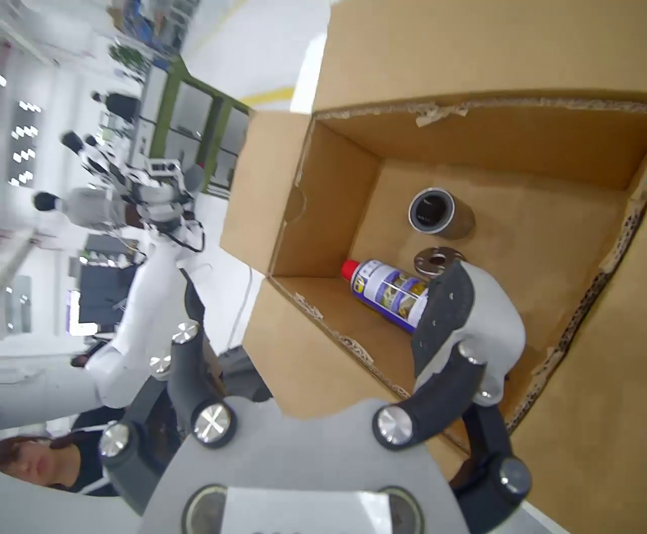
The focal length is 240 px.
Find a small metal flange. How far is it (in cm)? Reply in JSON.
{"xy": [437, 260], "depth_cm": 30.6}
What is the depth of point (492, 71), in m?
0.148
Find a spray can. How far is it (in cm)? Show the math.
Position in the image: (389, 293)
Opposite edges: (374, 308), (393, 266)
Size in pixels = √((393 − 374)² + (308 − 266)²) = 46 px
Actual size ≈ 6.2 cm
Distance from the camera = focal length × actual size ÷ size in pixels = 240 × 6.2 ÷ 46 = 32.3 cm
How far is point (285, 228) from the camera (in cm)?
34.0
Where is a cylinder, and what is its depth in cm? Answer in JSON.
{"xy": [440, 213], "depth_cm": 27.9}
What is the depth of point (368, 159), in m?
0.381
